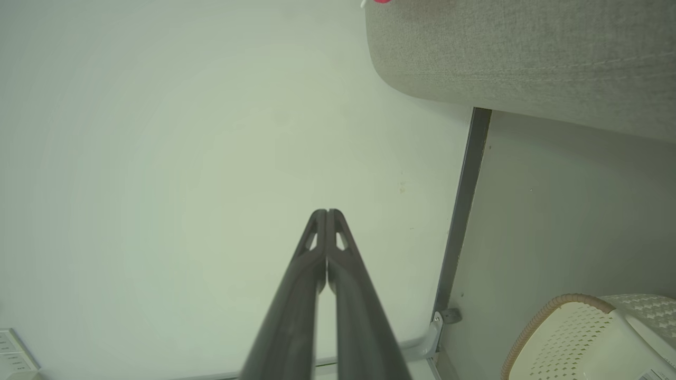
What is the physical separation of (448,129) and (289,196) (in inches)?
16.51

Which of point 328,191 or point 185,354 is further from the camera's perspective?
point 185,354

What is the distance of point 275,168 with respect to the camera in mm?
596

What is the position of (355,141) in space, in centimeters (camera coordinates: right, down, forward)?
(4.2, -16.3, 59.9)

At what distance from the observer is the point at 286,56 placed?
0.496 metres

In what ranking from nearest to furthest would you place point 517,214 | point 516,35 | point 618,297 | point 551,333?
point 516,35, point 618,297, point 551,333, point 517,214

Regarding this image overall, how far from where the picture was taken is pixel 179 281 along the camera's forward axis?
26.89 inches

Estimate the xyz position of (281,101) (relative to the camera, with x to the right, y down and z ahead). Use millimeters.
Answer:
(-116, -228, 532)

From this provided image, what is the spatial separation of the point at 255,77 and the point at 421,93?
329 millimetres

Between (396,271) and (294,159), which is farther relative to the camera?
(396,271)

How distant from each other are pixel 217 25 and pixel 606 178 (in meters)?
0.711

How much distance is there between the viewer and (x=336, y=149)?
60.0 cm

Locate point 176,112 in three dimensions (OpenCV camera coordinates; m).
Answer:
(-0.318, -0.195, 0.503)

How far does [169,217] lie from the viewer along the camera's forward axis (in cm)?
59.9

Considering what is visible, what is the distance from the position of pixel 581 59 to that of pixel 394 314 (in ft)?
2.952

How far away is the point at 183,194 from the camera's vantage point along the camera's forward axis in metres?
0.581

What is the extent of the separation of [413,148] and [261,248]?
467 mm

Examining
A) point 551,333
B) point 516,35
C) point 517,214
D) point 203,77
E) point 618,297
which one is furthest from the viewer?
point 517,214

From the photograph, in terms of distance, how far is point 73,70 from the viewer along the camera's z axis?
0.434 m

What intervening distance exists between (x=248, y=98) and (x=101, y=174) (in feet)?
1.141

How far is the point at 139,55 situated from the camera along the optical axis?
448mm

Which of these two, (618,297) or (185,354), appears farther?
(185,354)

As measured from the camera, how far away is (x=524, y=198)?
22.22 inches
